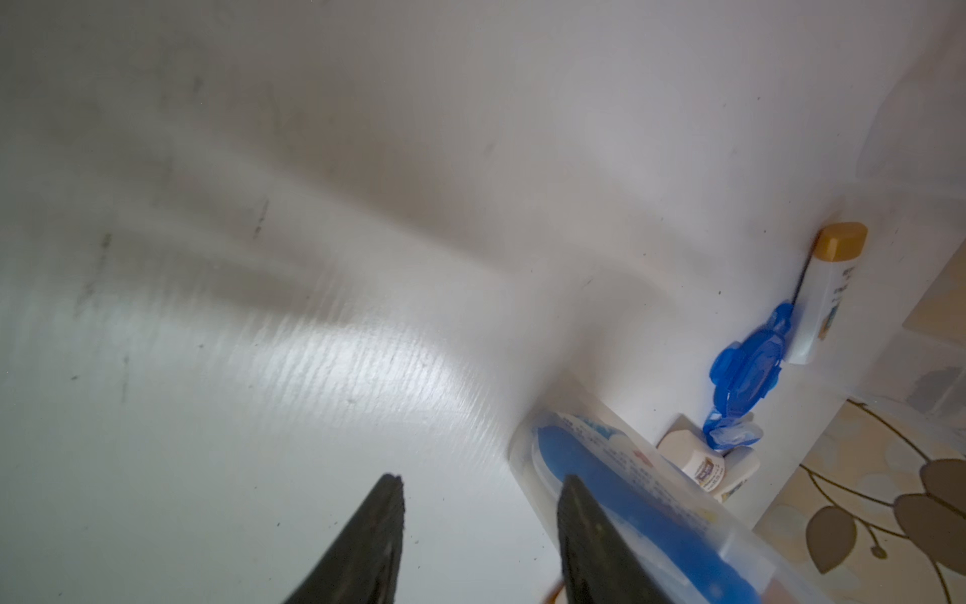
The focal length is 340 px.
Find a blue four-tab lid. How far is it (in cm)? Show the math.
Pixel: (746, 368)
Endpoints: (714, 402), (790, 328)
Apparent size = √((790 − 714)² + (402 − 328)²) = 106 px
Physical size ≈ 9.7 cm
Depth = focal length × physical size / apparent size = 340 × 9.7 / 106 = 31.1 cm
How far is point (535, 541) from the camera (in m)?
0.248
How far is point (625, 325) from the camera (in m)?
0.195
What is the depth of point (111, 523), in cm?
11.0
